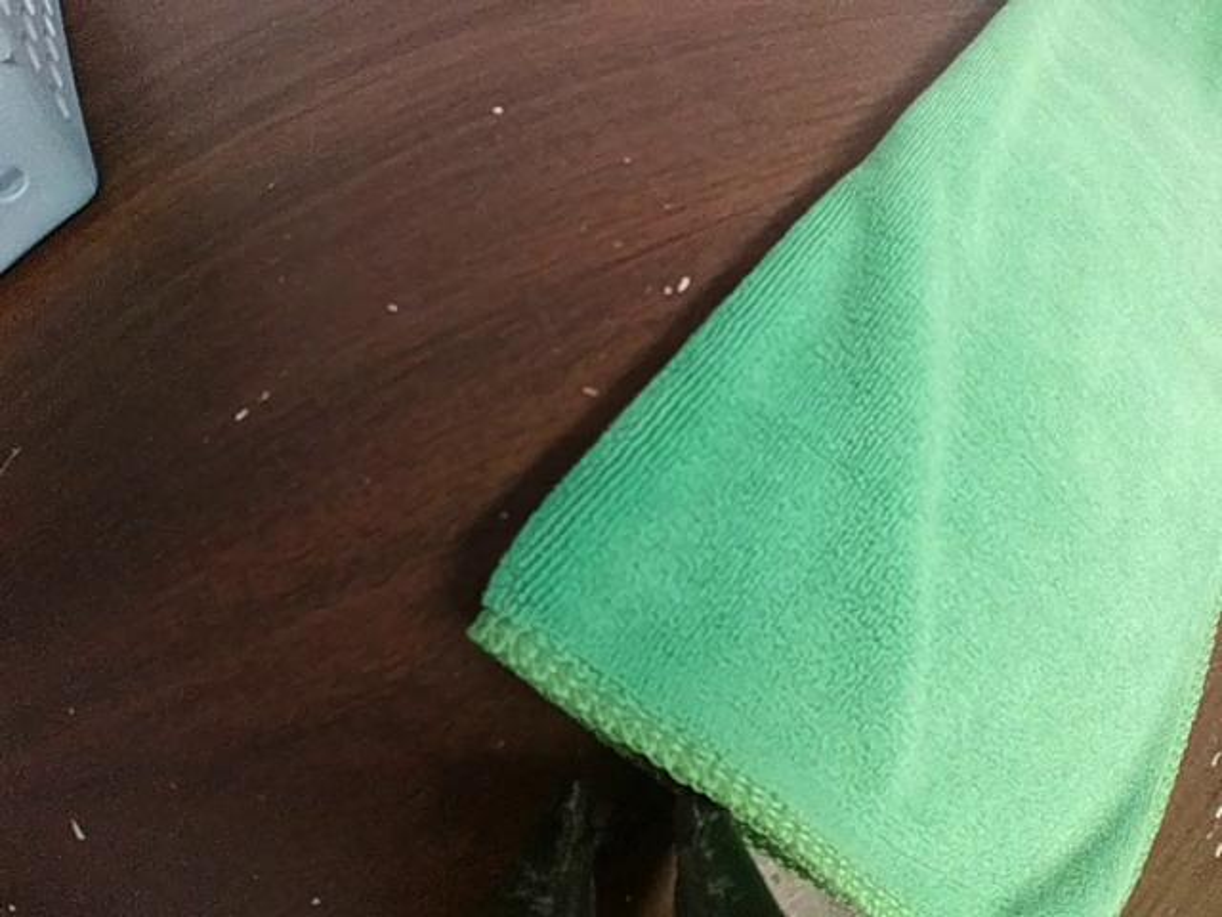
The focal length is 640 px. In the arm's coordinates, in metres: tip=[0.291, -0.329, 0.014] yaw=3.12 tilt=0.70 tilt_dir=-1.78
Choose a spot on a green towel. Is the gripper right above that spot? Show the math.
Green towel: at (875, 574)
Spot straight below the gripper: (629, 803)
Gap right in the picture ≈ 0.042 m
Gap up in the picture ≈ 0.038 m
Picture right, in the arm's axes = (cos(yaw), sin(yaw)) = (cos(3.12), sin(3.12)) = (-1.000, 0.022)
Picture up, in the arm's axes = (-sin(yaw), cos(yaw)) = (-0.022, -1.000)
Move = gap right · picture right + gap up · picture up = 0.042 · (-1.000, 0.022) + 0.038 · (-0.022, -1.000) = (-0.043, -0.037) m
Target = tip + move = (0.291, -0.329) + (-0.043, -0.037) = (0.248, -0.366) m
Length of the move = √((-0.043)² + (-0.037)²) = 0.057 m
Lined up (within 0.02 m)? 0.057 ≥ 0.02, so no
